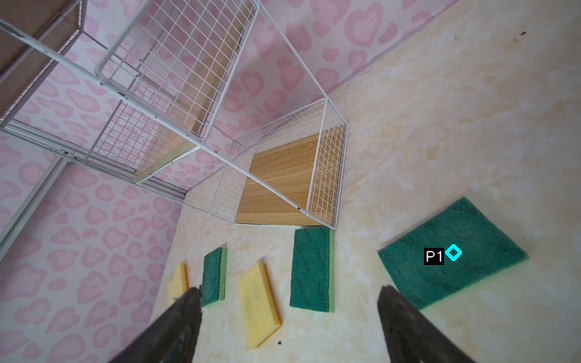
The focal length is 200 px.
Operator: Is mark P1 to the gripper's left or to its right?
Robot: right
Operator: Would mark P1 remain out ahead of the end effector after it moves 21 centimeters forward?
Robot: no
